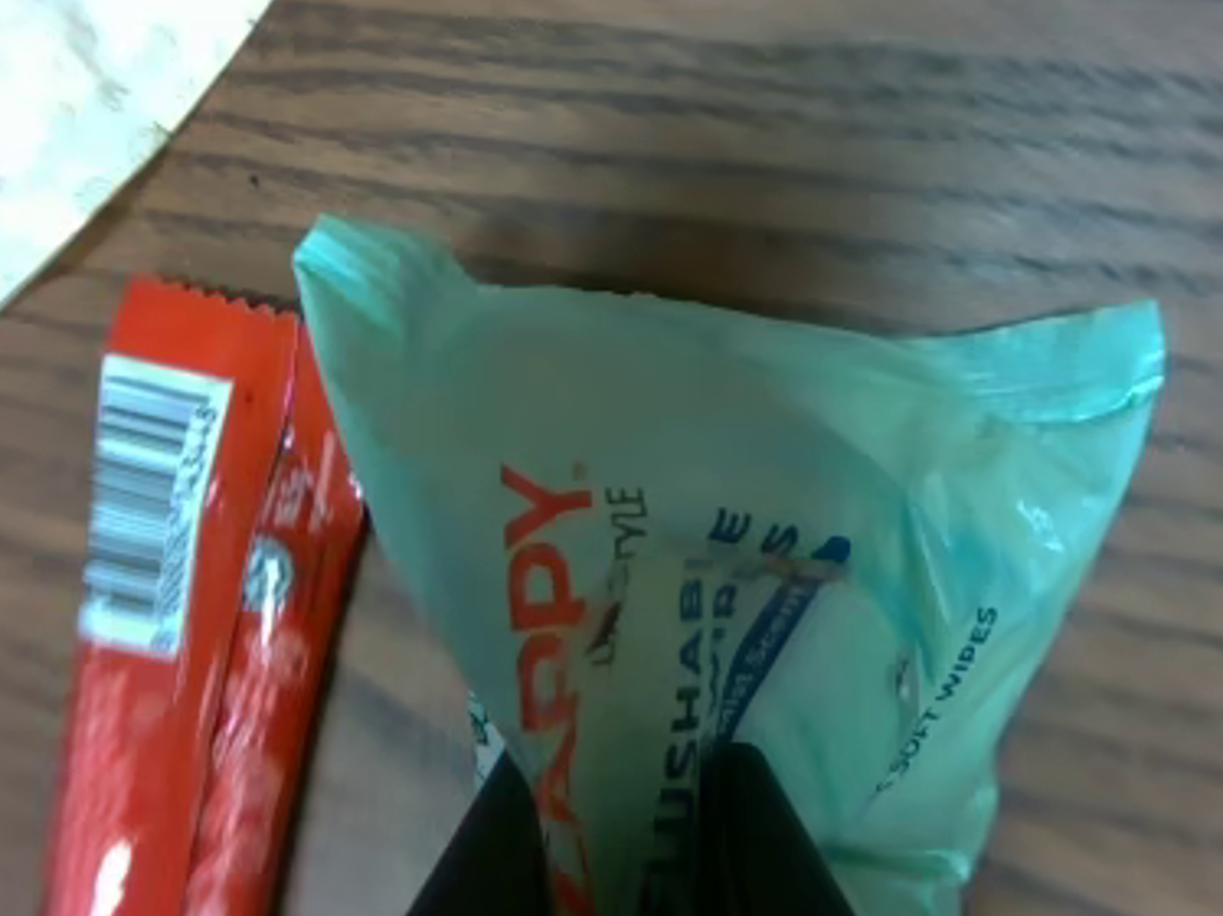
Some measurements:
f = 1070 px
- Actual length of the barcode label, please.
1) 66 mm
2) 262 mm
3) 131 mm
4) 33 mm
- 4
